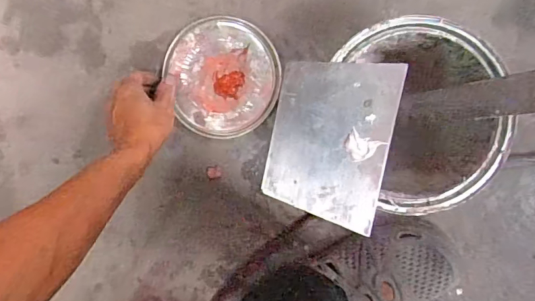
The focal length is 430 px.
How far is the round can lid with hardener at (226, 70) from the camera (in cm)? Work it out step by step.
Endpoints: (222, 15), (222, 139)
Real size ≈ 16.3 cm
Size in the image = 139 - 15 = 124 px
Distance from the camera = focal length · real size / size in the image = 430 · 16.3 / 124 = 56.5 cm
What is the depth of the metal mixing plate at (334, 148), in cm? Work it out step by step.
Endpoints: (392, 63), (353, 232)
Real size ≈ 14.9 cm
Size in the image = √((392 - 353)² + (232 - 63)²) = 173 px
Distance from the camera = focal length · real size / size in the image = 430 · 14.9 / 173 = 37.0 cm
